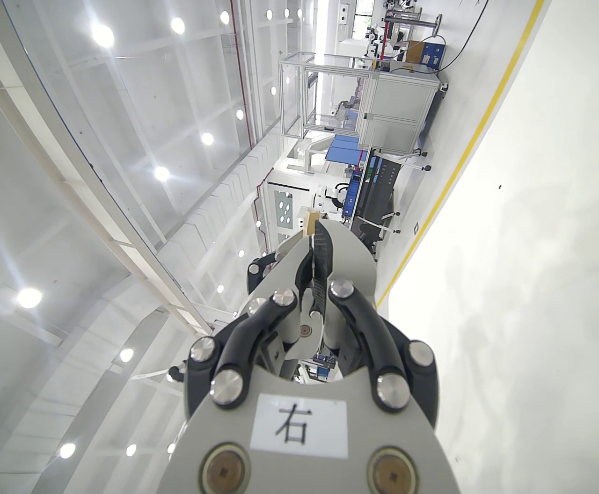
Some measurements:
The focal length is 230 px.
The distance from the camera to the surface at (320, 160) minus the distance to the surface at (312, 268) comes out to 5.26 m.
The distance separating the surface at (521, 8) and the surface at (244, 87) is roughly 4.03 m.
The distance between the lens and the surface at (346, 18) is 4.11 m.
The surface at (244, 87) is at a depth of 4.14 m.
The camera sees the surface at (449, 400) at a depth of 0.26 m.
Of the surface at (521, 8) and the surface at (431, 74), the one nearer the lens is the surface at (521, 8).
The estimated distance from the surface at (312, 268) to the surface at (431, 74) is 3.15 m.
